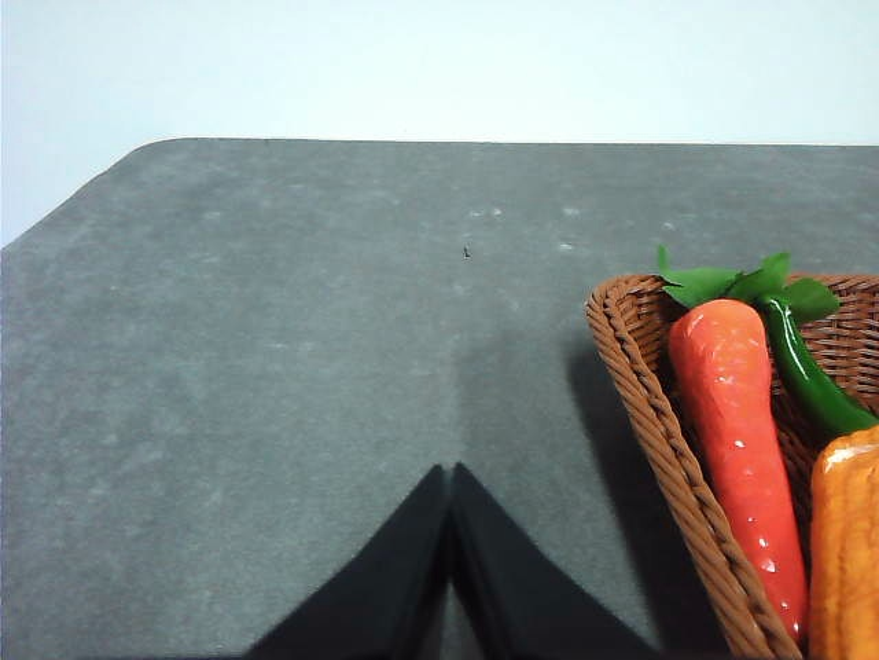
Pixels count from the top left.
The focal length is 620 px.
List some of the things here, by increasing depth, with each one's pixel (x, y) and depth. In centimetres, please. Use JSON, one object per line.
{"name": "red toy carrot", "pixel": [718, 354], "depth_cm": 26.3}
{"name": "green chili pepper", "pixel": [826, 404], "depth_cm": 27.6}
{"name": "brown wicker basket", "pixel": [629, 316], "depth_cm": 30.3}

